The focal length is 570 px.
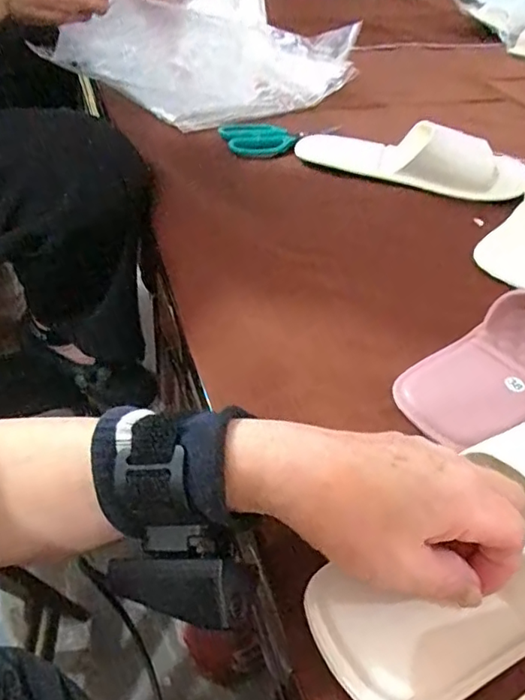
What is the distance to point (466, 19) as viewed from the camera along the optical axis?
1180 mm

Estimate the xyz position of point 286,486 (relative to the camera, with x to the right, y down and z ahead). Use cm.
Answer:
(1.0, 5.6, 22.8)

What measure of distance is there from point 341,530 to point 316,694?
8.3 centimetres

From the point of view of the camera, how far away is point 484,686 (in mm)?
242

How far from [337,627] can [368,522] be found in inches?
2.42

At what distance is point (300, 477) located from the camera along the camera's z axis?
228 mm

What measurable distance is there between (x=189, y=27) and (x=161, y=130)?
0.502ft

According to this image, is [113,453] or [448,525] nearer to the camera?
[448,525]

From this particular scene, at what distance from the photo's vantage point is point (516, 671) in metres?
0.25

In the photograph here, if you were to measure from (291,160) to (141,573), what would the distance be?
0.50 meters

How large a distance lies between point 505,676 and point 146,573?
167mm

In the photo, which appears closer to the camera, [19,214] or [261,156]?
[261,156]

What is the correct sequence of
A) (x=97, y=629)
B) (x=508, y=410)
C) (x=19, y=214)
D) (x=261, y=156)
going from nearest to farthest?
(x=508, y=410) < (x=261, y=156) < (x=19, y=214) < (x=97, y=629)

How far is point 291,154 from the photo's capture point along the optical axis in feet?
2.12

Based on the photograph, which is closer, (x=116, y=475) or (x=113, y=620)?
(x=116, y=475)

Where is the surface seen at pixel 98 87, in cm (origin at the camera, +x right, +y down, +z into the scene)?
(-24.0, -38.2, 83.0)

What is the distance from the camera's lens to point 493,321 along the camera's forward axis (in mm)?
429

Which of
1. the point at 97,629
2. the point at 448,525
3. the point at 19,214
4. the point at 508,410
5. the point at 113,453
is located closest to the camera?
the point at 448,525

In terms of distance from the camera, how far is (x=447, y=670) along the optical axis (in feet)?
0.79

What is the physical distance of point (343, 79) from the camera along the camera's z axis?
0.79 meters

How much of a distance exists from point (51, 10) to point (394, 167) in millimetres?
418

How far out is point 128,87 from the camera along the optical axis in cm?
75.4

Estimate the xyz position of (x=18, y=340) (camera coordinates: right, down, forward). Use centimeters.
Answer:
(-37.3, -1.4, 85.6)
